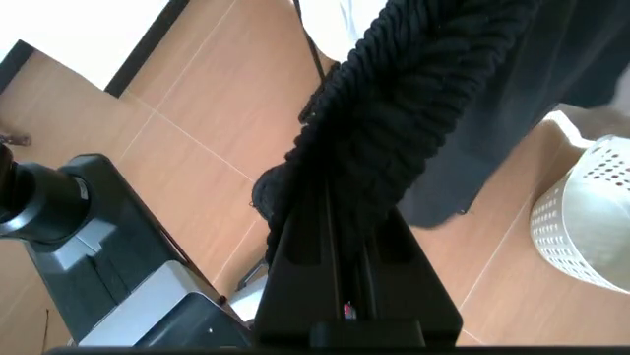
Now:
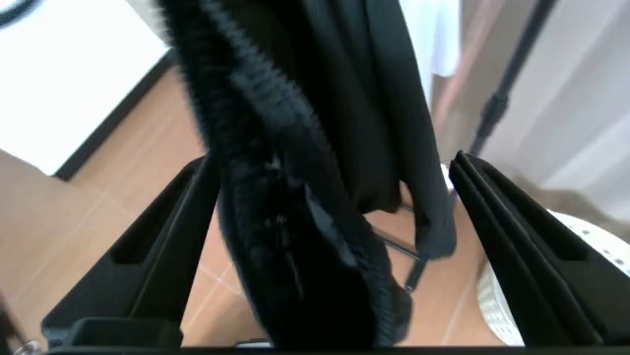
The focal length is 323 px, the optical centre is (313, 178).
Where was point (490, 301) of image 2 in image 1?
[550, 225]
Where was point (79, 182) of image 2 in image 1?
[129, 98]
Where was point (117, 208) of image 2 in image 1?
[170, 124]
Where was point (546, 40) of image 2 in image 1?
out of view
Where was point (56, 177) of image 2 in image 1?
[108, 92]
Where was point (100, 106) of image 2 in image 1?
[143, 17]
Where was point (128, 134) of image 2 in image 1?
[172, 48]
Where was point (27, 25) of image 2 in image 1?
out of view
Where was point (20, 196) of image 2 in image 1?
[76, 111]
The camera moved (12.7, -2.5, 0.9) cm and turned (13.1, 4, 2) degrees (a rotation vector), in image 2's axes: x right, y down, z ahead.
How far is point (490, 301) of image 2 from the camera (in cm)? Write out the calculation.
In image 1: (550, 225)
Lens distortion: small
Without the rotation = (550, 225) rotated by (-13.1, -4, -2) degrees = (532, 292)
Shift in x = 532 - 490 = 42 px
Pixels from centre = 532 - 313 = 219 px
Depth = (focal length · move right - pixels from centre · move ahead) / shift = (323 · 12.7 - 219 · 0.9) / 42 = (4102.1 - 197.1) / 42 = 3905 / 42 = 93.0 cm
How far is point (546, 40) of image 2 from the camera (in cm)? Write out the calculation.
In image 1: out of view, so can't triangulate
Depth ≈ 62.2 cm
